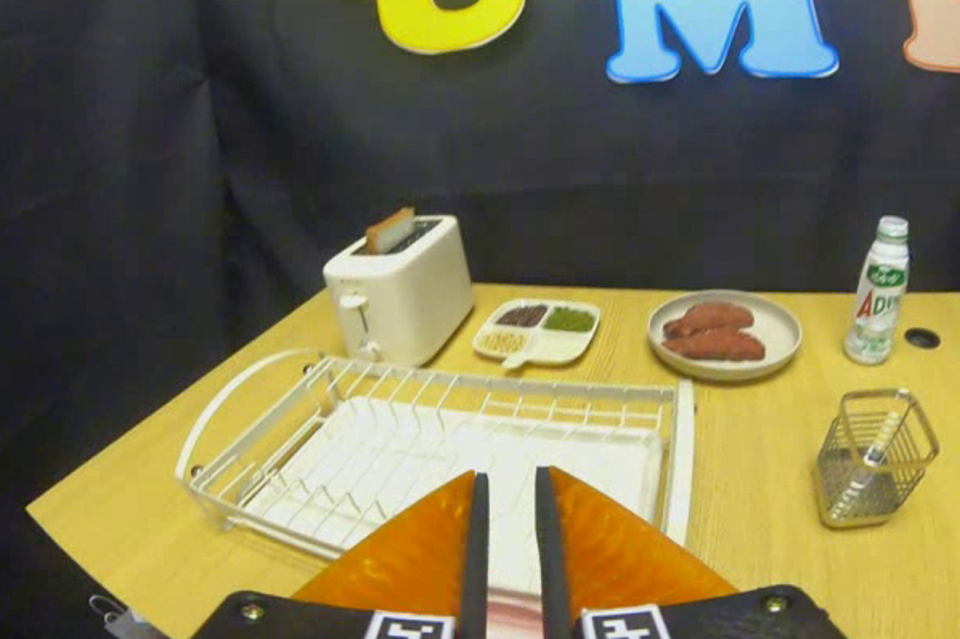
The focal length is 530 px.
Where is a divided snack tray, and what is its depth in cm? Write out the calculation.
Position in the image: (536, 331)
Endpoints: (474, 334), (594, 334)
Size in the image = 594 - 474 = 120 px
True size ~ 16.7 cm
Depth = focal length * true size / size in the image = 530 * 16.7 / 120 = 73.8 cm
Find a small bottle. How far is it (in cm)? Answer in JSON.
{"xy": [880, 293], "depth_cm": 49.1}
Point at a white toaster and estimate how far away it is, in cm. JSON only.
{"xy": [398, 296], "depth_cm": 62.0}
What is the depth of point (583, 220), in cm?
84.5
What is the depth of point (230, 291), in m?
1.070
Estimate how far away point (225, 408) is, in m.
0.606
